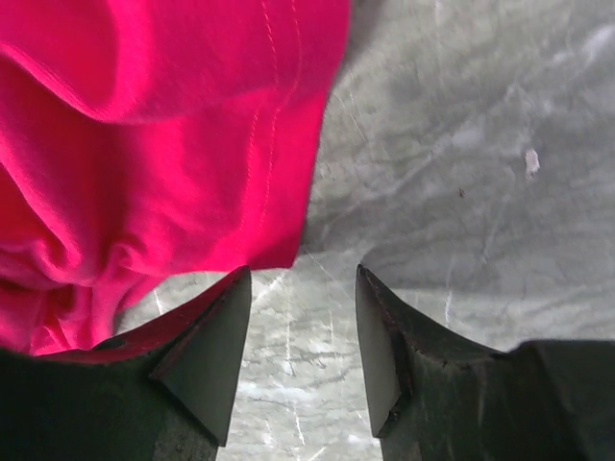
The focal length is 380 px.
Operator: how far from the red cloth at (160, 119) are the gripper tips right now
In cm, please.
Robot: 8.2 cm
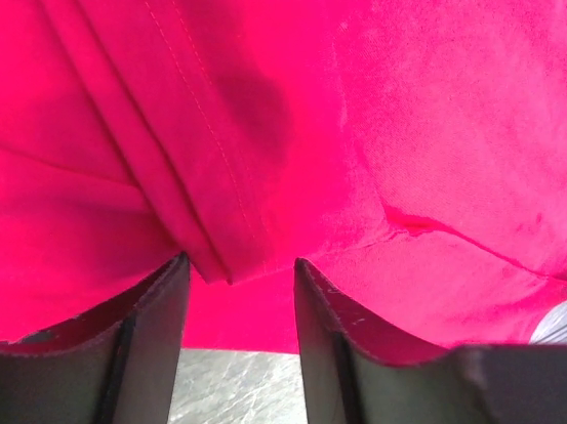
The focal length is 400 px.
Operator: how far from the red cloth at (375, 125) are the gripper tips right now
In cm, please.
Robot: 8.6 cm
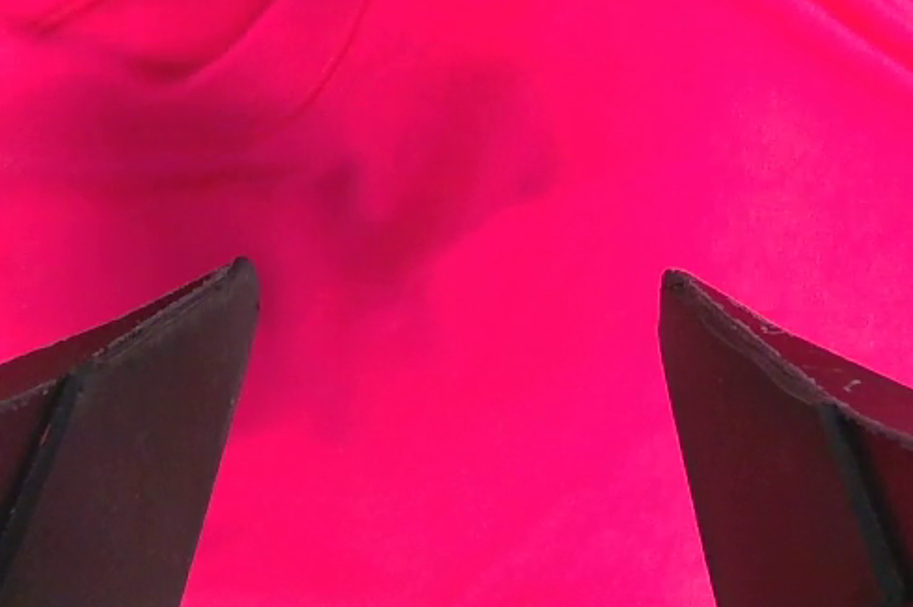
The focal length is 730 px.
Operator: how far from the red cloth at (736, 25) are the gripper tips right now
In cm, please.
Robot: 13.6 cm
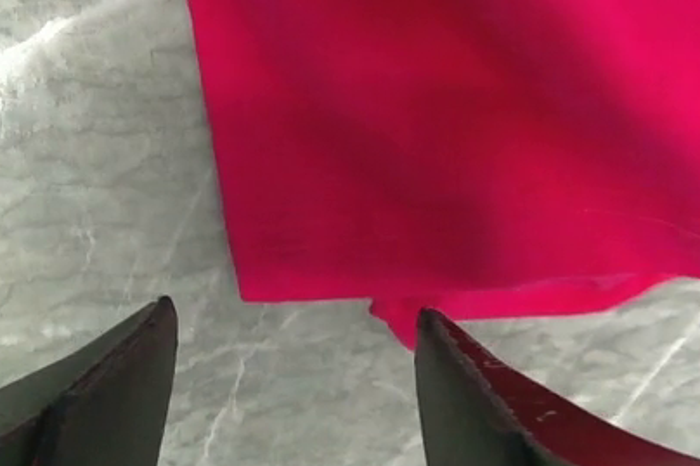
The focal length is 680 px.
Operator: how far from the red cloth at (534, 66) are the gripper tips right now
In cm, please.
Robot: 7.2 cm
